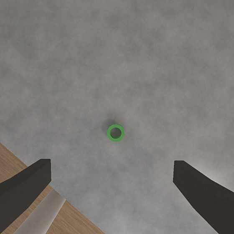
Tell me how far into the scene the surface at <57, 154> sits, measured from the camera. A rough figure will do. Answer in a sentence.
Its depth is about 36 cm.
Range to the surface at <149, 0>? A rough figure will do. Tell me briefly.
Depth: 34 cm.
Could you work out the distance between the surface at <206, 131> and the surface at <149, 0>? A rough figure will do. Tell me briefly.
Roughly 41 cm in a straight line.
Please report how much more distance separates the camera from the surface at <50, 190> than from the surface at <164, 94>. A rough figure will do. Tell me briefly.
96 cm.
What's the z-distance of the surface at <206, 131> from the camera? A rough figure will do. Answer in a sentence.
That's 35 cm.
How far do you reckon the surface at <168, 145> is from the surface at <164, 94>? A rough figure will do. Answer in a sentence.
It comes to 15 cm.
